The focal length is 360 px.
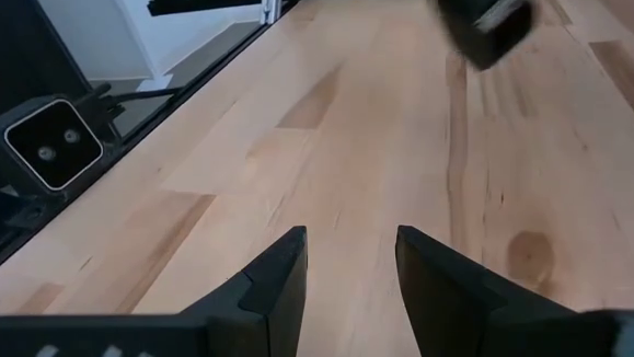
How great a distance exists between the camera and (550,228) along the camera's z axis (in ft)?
0.474

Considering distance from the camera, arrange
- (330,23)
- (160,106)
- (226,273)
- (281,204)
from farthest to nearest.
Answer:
(330,23)
(160,106)
(281,204)
(226,273)

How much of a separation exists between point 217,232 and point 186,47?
3.120 m

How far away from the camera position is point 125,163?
0.244 metres

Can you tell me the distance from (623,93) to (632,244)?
0.408 feet

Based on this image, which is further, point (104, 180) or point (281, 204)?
point (104, 180)

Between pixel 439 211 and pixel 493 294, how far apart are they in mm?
102

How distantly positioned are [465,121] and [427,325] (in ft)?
0.538

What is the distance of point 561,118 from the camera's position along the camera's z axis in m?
0.200

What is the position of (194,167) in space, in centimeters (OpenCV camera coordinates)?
(-7.8, -0.7, 22.6)

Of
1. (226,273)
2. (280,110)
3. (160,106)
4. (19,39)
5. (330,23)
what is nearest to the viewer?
(226,273)

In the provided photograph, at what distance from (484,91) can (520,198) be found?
0.104 metres

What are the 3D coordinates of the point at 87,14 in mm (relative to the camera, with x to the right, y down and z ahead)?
(-1584, -1127, 2434)

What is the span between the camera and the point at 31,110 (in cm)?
19.7

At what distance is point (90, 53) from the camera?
260.5cm

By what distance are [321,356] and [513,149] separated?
14.4 cm

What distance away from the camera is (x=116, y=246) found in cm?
18.1

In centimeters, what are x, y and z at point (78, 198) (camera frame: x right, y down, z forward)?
(-15.0, 1.3, 22.1)

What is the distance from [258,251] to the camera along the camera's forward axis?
16.3 cm

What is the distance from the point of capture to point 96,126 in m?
0.239

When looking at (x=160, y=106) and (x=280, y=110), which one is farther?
(x=160, y=106)

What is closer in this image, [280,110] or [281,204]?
[281,204]

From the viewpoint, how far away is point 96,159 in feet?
0.753
